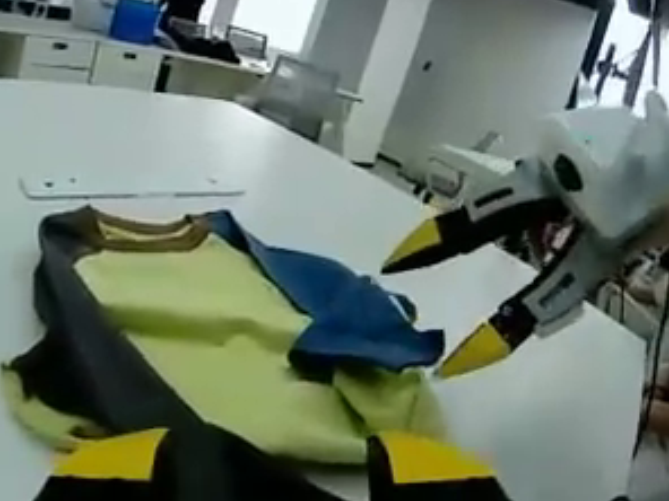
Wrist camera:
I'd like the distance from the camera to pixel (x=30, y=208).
Pixel (x=30, y=208) sits about 38.6 centimeters away.
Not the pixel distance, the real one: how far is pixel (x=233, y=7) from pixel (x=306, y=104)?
They're about 379.9 centimeters apart.
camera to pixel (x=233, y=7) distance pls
I'd estimate 575.5 centimeters.
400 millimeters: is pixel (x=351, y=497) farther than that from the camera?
No.
